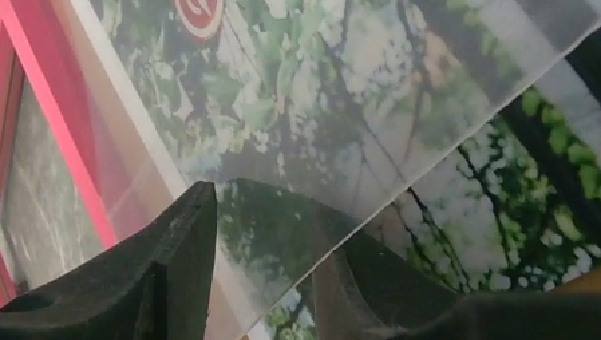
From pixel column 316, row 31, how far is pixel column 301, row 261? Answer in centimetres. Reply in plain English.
The straight-line distance between pixel column 316, row 31 and pixel column 301, row 261 is 7 cm.
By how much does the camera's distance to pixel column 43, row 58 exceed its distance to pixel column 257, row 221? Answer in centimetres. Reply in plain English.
How much farther pixel column 43, row 58 is than pixel column 257, row 221 from the camera: 9 cm.
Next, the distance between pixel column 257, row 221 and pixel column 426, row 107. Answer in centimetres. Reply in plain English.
The 3D distance between pixel column 257, row 221 and pixel column 426, row 107 comes to 8 cm.
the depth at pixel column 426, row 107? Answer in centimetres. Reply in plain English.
The picture puts pixel column 426, row 107 at a depth of 12 cm.
